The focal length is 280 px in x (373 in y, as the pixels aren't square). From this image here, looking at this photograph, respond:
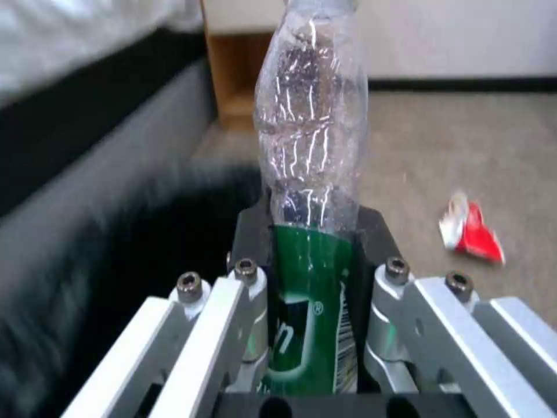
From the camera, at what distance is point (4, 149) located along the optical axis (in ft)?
1.63

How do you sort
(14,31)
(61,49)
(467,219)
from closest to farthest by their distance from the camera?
(14,31), (61,49), (467,219)

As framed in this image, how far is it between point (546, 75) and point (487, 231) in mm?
735

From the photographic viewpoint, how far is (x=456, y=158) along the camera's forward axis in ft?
2.68

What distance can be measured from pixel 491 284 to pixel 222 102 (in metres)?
0.89

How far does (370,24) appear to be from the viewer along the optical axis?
106.2 cm

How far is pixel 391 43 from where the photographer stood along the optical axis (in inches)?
42.06

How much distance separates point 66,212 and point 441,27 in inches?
47.73

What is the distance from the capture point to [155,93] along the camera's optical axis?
830 millimetres

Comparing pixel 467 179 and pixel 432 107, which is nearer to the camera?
pixel 467 179

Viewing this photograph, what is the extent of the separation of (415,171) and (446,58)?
478mm

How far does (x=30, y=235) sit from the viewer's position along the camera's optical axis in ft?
1.70

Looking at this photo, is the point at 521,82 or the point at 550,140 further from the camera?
the point at 521,82

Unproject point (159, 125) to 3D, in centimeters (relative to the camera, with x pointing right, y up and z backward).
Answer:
(-35.0, 18.7, -82.1)

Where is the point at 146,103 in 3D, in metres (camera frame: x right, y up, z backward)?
(-0.378, 0.229, -0.796)

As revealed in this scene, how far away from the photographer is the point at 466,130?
0.91m

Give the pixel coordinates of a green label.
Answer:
[307,302]

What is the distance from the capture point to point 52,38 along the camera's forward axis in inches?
20.11
